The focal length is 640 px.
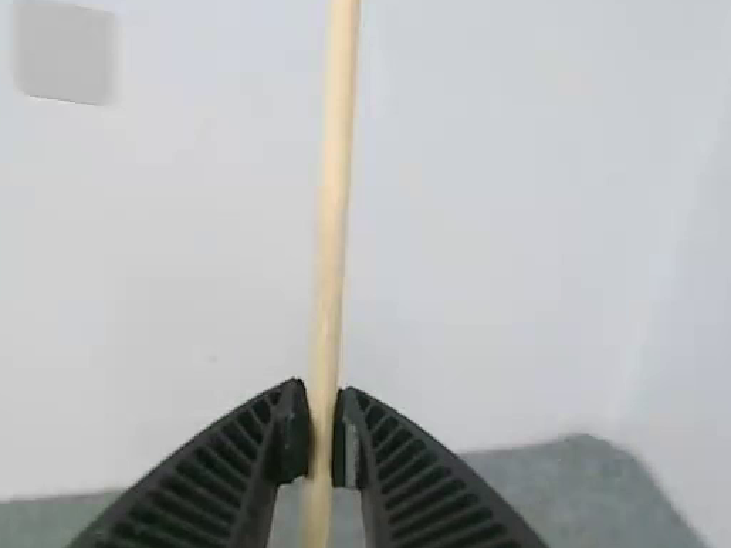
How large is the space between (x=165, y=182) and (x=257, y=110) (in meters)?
0.084

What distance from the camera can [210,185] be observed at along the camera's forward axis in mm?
465

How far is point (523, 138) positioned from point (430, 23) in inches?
4.80

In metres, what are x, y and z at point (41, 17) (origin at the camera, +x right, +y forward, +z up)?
(-0.193, 0.380, 0.153)

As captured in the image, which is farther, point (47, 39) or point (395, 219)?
point (395, 219)

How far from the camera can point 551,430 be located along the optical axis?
0.665 metres

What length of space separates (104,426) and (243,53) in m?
0.340

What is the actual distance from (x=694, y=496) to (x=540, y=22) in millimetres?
449

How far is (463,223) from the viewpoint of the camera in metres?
0.543

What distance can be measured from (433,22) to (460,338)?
0.956 ft

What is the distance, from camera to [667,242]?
60.3cm

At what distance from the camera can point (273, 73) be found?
1.430 ft

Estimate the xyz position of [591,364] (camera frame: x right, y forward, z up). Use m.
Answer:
(0.231, 0.671, -0.092)

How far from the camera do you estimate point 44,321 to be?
1.594 feet

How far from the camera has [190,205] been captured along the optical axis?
46.9 centimetres

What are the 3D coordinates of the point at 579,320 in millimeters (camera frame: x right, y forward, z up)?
(208, 635, -45)

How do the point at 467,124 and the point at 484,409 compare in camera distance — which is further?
the point at 484,409

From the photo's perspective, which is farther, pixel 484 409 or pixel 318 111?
pixel 484 409

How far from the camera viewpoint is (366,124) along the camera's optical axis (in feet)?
1.548

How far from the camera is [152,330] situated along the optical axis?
51.5cm

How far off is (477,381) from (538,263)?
13.9 cm
